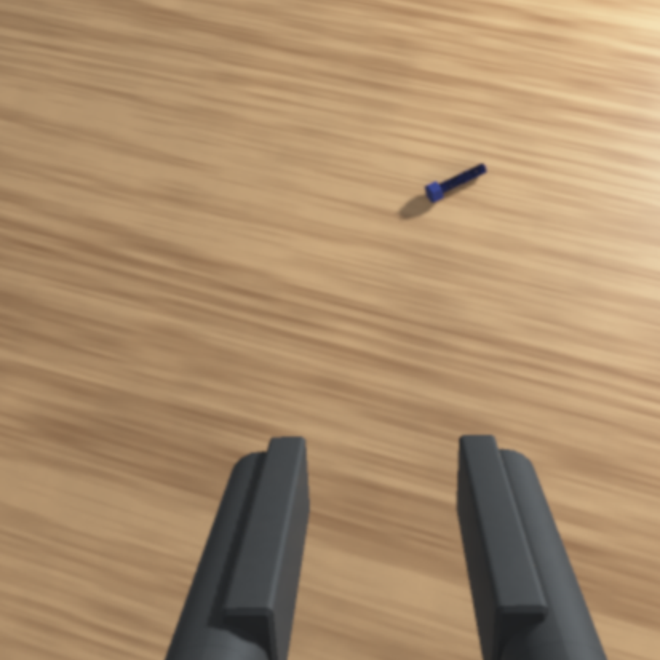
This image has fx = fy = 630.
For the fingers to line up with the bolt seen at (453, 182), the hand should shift 3.7 cm to the right.
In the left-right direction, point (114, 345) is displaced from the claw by 12.3 cm to the left.
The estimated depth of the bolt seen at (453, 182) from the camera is 31.6 cm.
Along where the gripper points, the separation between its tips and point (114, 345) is 18.8 cm.
